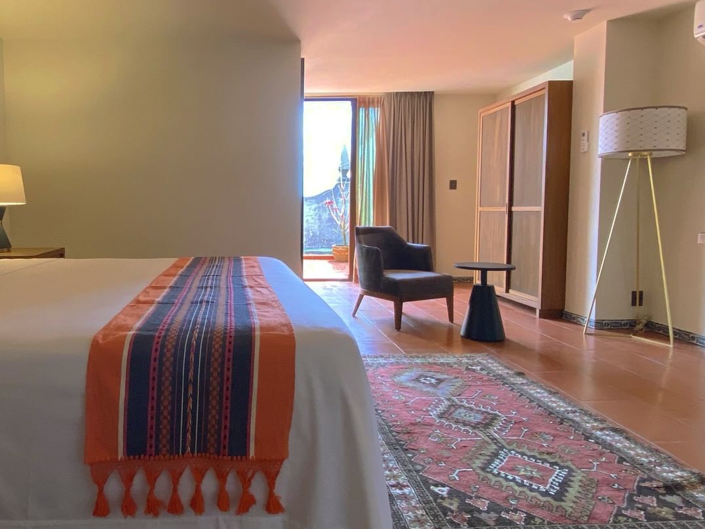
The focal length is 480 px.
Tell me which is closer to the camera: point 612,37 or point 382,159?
point 612,37

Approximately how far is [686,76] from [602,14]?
785mm

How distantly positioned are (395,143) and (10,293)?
222 inches

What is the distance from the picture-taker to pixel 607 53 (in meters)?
4.33

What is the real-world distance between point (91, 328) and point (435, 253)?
237 inches

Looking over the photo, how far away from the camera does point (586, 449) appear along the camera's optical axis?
89.8 inches

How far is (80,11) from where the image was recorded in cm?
320

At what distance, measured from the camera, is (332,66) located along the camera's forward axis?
509 cm

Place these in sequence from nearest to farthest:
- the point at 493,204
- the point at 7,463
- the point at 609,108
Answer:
the point at 7,463 → the point at 609,108 → the point at 493,204

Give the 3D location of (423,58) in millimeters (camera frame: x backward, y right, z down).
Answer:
(-4987, 632, -2063)

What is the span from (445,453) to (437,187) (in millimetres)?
5137

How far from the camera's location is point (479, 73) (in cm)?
578

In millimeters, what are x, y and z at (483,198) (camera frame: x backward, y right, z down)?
(-6056, 1412, -786)

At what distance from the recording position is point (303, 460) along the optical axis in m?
1.13

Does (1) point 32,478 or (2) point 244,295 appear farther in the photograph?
(2) point 244,295

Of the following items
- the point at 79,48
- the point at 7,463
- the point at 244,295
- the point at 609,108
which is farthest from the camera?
the point at 609,108

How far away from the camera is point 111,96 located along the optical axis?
3839 millimetres

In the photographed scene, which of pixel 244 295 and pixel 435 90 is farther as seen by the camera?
pixel 435 90

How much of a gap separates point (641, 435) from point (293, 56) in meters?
3.60

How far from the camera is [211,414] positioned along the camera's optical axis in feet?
3.53

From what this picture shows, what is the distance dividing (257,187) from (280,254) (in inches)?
25.1

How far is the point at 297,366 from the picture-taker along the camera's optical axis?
1.12m

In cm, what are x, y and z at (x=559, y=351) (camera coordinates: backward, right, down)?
(-386, 139, 60)
